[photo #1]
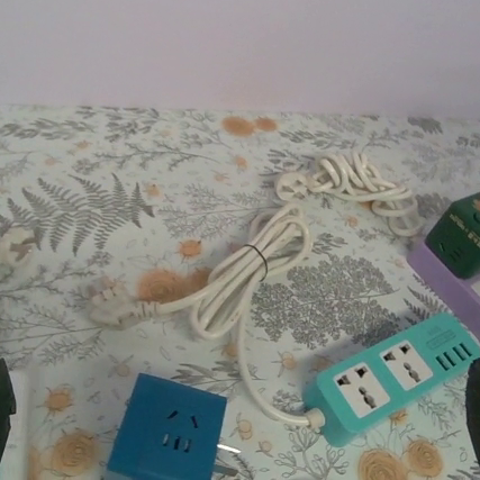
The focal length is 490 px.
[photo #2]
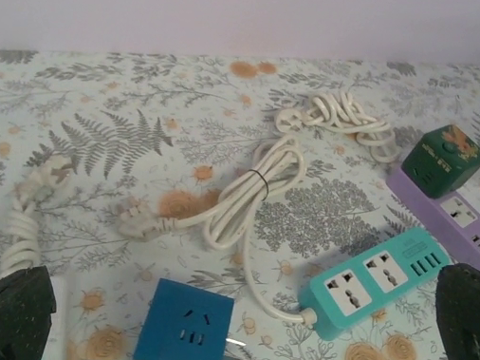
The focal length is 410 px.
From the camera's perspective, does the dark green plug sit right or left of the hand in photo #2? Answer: right
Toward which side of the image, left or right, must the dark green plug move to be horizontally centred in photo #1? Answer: left
